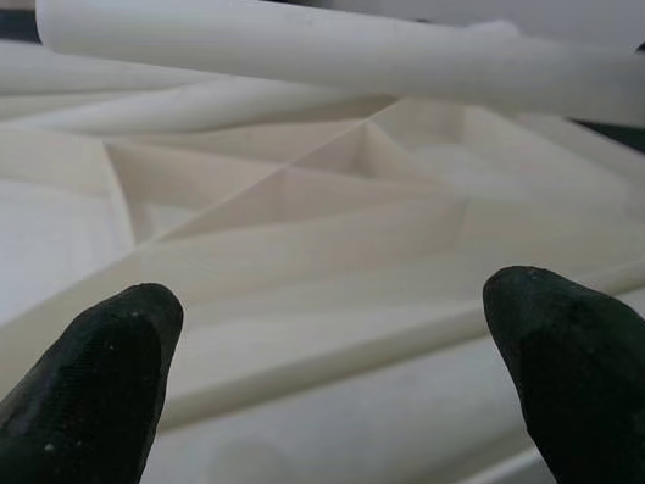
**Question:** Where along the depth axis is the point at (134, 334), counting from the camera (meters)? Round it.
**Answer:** approximately 0.08 meters

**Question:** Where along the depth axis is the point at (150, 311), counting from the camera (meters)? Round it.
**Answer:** approximately 0.08 meters

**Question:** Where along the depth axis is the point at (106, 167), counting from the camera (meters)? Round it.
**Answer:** approximately 0.24 meters

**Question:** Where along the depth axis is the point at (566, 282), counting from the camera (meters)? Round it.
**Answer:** approximately 0.08 meters

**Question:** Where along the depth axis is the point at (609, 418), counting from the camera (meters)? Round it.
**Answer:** approximately 0.06 meters

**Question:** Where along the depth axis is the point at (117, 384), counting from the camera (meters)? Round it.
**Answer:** approximately 0.07 meters

